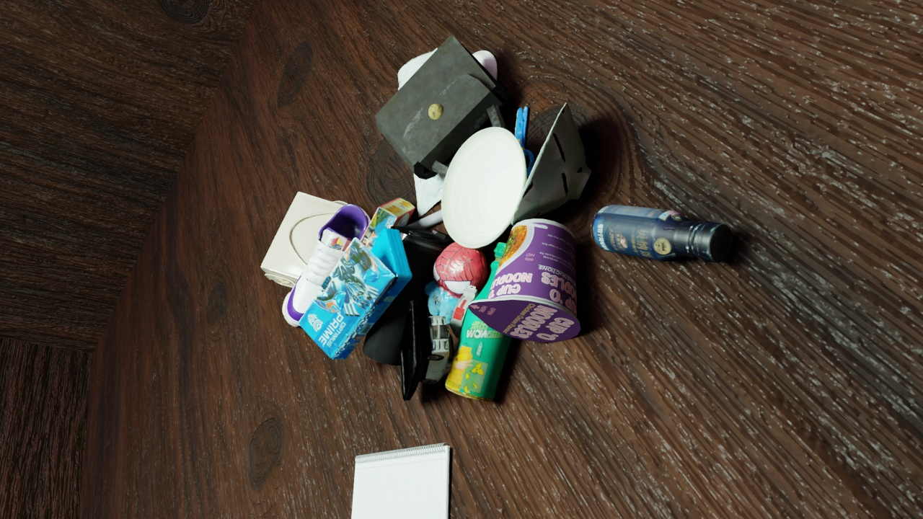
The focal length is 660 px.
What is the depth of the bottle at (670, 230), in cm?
71.9
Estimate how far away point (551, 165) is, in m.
0.821
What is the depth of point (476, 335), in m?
0.855
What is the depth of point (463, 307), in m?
0.918
